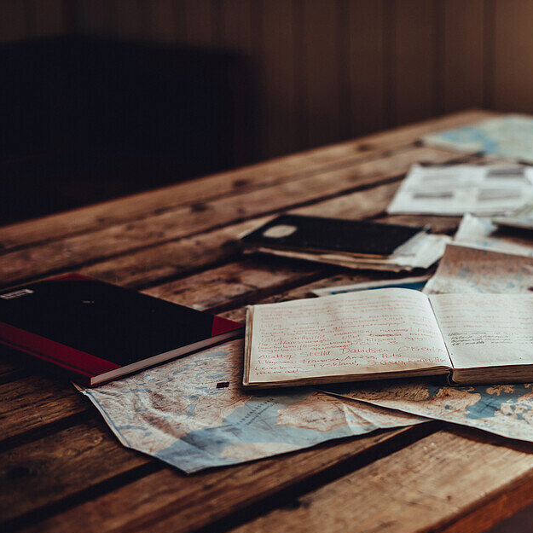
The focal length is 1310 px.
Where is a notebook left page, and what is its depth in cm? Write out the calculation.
Location: (344, 338)
Edge pixels: (246, 346), (441, 333)
Apparent size = √((441 − 246)² + (346 − 333)²) = 195 px
Physical size ≈ 19.7 cm
Depth = focal length × physical size / apparent size = 1310 × 19.7 / 195 = 132.3 cm
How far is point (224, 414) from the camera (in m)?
1.224
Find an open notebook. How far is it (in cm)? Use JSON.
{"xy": [441, 338], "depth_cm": 132.7}
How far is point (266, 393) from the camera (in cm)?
126.1
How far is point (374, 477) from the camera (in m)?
1.139
